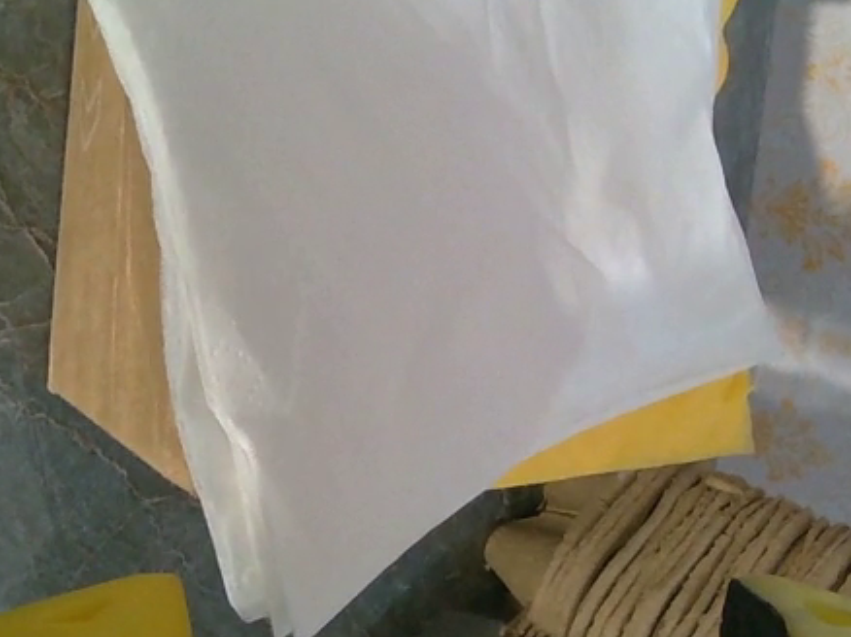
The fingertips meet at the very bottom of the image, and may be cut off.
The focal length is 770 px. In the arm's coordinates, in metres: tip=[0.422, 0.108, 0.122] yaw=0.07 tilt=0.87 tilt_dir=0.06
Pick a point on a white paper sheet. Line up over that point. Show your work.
White paper sheet: at (422, 88)
Going straight down, the gripper lands at: (262, 495)
Gap right in the image: about 0.063 m
Gap up in the image: about 0.050 m
Image right, in the arm's axes = (cos(yaw), sin(yaw)) = (cos(0.07), sin(0.07)) = (0.998, 0.070)
Image up, in the arm's axes = (-sin(yaw), cos(yaw)) = (-0.070, 0.998)
Move = gap right * image right + gap up * image up = 0.063 * (0.998, 0.070) + 0.050 * (-0.070, 0.998) = (0.059, 0.054) m
Goal = tip + move = (0.422, 0.108) + (0.059, 0.054) = (0.481, 0.162) m
Length of the move = sqrt(0.059^2 + 0.054^2) = 0.080 m
Already lined up (within 0.02 m)? 0.080 >= 0.02, so no
